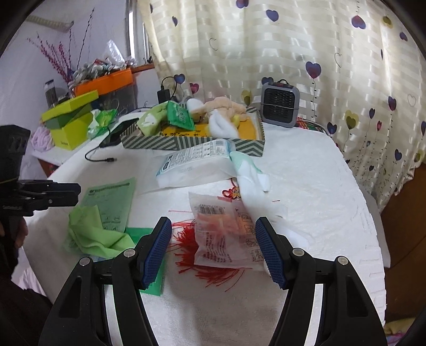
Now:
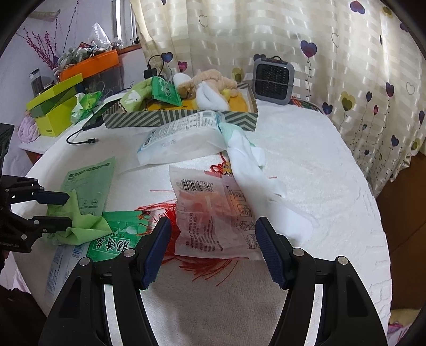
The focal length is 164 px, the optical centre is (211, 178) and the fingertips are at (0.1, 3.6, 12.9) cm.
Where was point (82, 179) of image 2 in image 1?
[103, 196]
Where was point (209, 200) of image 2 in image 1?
[221, 222]
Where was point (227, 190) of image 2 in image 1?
[236, 212]
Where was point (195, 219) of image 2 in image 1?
[210, 237]
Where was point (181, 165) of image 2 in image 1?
[197, 189]
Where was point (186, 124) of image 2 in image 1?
[201, 152]
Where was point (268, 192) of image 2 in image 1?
[270, 214]
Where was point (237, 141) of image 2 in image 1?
[245, 170]
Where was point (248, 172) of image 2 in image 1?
[254, 197]
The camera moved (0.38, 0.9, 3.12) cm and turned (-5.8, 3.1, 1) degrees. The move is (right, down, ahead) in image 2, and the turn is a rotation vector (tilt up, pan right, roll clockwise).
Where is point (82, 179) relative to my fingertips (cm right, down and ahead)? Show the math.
In image 1: (103, 196)
Lens distortion: too large to triangulate
Depth by eye: about 19.9 cm
Right of the camera: about -20.4 cm
Down from the camera: about 0.1 cm
From the fingertips = (right, down, depth) - fingertips = (-20.4, 0.1, 19.9) - (0.1, 3.6, 12.9) = (-20.5, -3.5, 7.0) cm
Between the fingers? no
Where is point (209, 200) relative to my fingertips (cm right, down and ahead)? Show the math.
In image 1: (221, 222)
Lens distortion: small
Without the rotation = (221, 222) rotated by (5.8, -3.1, -1) degrees = (213, 204)
Disparity in x = 213 - 209 = 4 px, too small to triangulate
Depth by eye: about 13.7 cm
Right of the camera = (x - centre x) * depth / focal length = (209 - 211) * 13.7 / 164 = -0.2 cm
Down from the camera = (y - centre y) * depth / focal length = (200 - 178) * 13.7 / 164 = 1.8 cm
From the fingertips = (right, down, depth) - fingertips = (-0.2, 1.8, 13.7) - (0.1, 3.6, 12.9) = (-0.3, -1.8, 0.8) cm
Between the fingers? maybe
